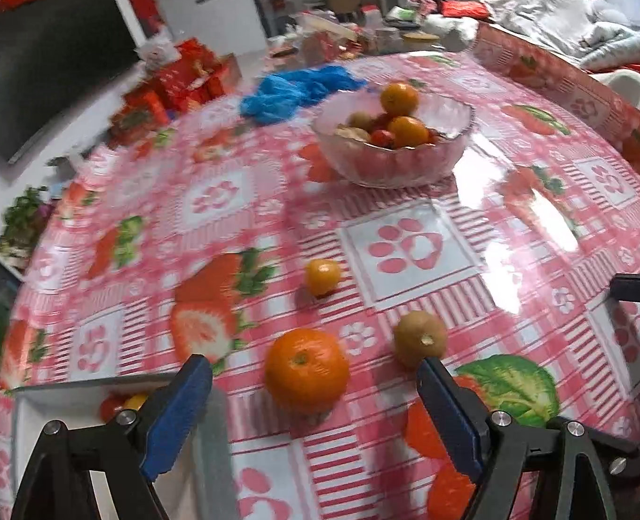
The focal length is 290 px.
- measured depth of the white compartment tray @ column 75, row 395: 12.6 cm
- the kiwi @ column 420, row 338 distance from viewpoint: 11.8 cm
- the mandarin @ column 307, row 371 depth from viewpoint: 11.1 cm
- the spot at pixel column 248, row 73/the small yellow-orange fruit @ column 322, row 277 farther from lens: the spot at pixel column 248, row 73
